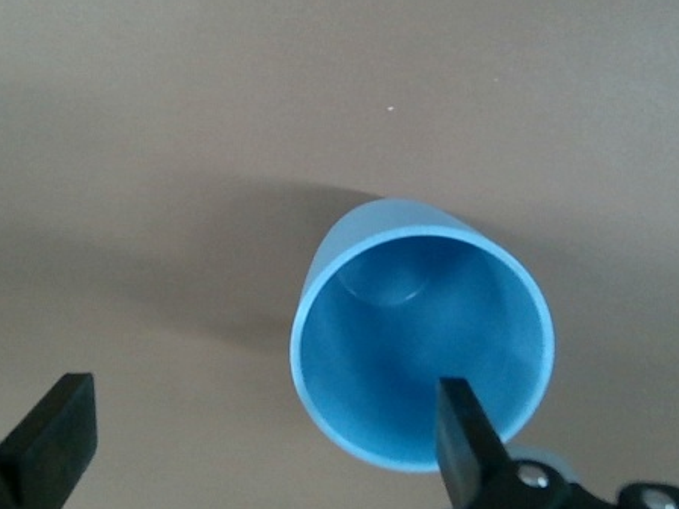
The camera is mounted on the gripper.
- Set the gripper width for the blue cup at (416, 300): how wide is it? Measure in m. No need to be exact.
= 0.08
